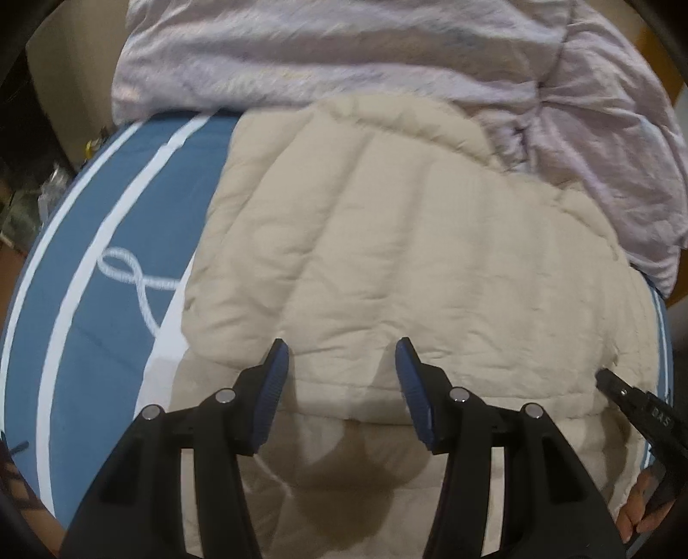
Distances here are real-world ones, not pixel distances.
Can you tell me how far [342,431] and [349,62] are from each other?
33.2 centimetres

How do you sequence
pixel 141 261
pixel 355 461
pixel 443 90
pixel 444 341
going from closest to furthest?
pixel 355 461 < pixel 444 341 < pixel 141 261 < pixel 443 90

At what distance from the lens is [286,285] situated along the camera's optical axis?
13.2 centimetres

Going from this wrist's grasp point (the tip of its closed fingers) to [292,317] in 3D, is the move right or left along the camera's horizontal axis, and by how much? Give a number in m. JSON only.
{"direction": "left", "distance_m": 0.025}

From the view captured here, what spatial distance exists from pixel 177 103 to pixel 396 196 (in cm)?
31.7

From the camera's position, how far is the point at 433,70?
8.28 inches

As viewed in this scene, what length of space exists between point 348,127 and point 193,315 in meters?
0.19

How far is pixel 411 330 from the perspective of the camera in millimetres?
131

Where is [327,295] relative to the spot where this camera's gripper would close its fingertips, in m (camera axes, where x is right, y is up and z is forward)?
(-0.007, 0.026, 0.001)

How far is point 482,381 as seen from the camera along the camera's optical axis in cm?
12.2

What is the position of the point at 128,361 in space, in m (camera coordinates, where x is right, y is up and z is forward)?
(-0.152, -0.059, 0.134)

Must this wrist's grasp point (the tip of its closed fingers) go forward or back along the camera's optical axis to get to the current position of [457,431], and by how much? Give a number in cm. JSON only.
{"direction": "back", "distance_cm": 6.8}

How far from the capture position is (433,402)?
75 millimetres

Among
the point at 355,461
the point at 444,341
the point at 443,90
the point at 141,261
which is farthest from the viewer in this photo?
the point at 443,90

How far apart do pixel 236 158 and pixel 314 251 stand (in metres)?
0.09

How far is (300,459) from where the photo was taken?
0.351 feet

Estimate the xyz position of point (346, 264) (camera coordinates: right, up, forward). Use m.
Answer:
(0.002, 0.008, 0.138)

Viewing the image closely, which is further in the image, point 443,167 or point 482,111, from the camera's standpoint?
point 482,111

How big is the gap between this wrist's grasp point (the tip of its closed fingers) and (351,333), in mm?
9

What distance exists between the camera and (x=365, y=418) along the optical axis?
0.12 metres

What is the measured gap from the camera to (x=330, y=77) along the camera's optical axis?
0.752 ft

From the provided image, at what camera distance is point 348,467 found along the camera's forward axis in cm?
10.7

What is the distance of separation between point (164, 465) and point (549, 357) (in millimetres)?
201

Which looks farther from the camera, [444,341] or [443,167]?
[443,167]

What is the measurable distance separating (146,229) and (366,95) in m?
0.24

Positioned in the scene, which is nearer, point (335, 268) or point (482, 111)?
point (335, 268)

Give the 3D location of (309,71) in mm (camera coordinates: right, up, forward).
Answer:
(-38, 234, 228)
